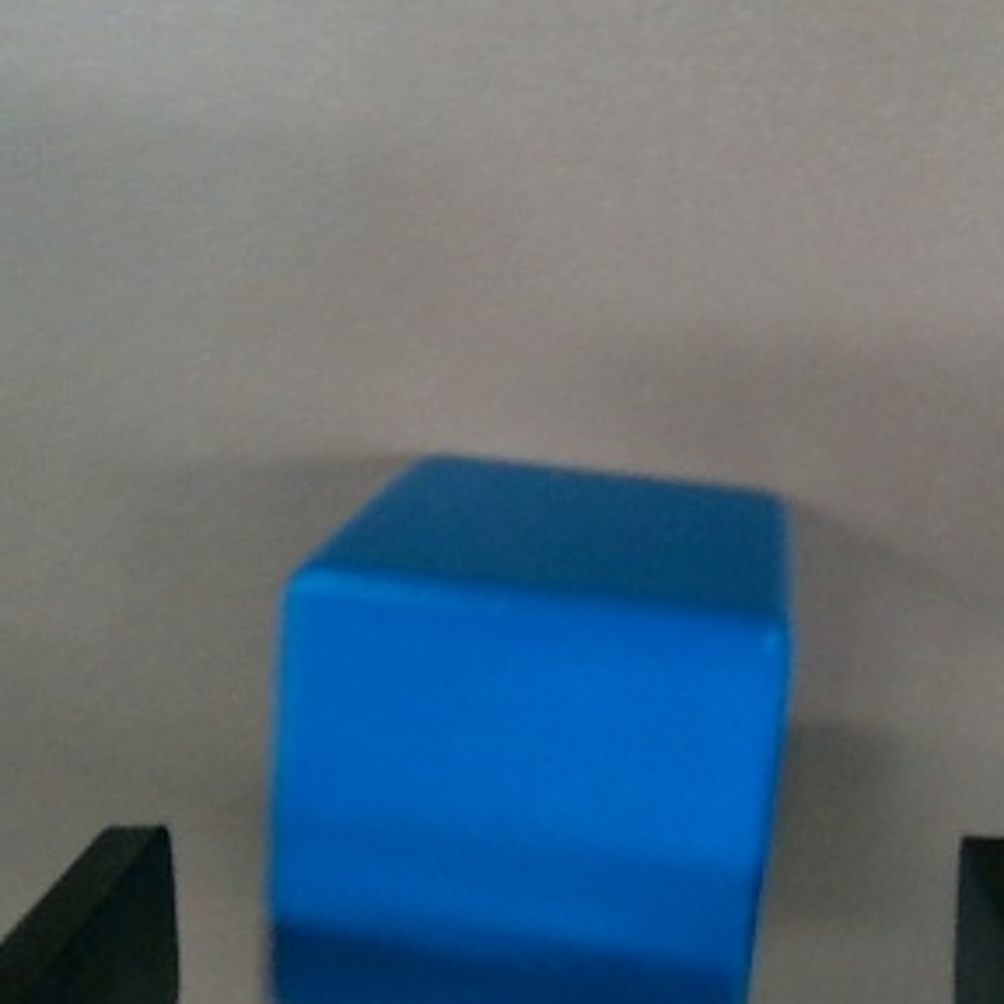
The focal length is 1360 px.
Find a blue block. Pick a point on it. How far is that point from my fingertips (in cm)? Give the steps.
Where the fingertips would meet: at (580, 872), depth ≈ 16.4 cm
Blue block: at (533, 655), depth ≈ 13.0 cm
Forward = object depth − fingertip depth = 13.0 − 16.4 = -3.4 cm
Right of the fingertips ≈ -0.2 cm
Down from the fingertips ≈ -3.3 cm
Distance = √(forward² + right² + down²) = √((-3.4)² + (-0.2)² + (-3.3)²) = 4.7 cm
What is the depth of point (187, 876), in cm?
18.9
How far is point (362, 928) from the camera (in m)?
0.135
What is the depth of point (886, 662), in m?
0.176
